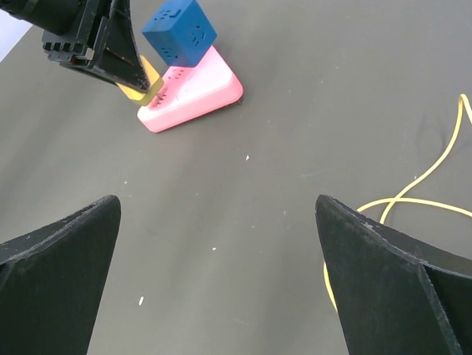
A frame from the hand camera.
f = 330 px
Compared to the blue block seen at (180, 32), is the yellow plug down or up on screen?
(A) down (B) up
A
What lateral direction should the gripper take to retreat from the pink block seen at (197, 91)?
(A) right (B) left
A
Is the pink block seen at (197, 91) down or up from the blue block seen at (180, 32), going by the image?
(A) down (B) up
A
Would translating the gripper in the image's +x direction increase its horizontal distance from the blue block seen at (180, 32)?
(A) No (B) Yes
B
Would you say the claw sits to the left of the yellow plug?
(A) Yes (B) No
B
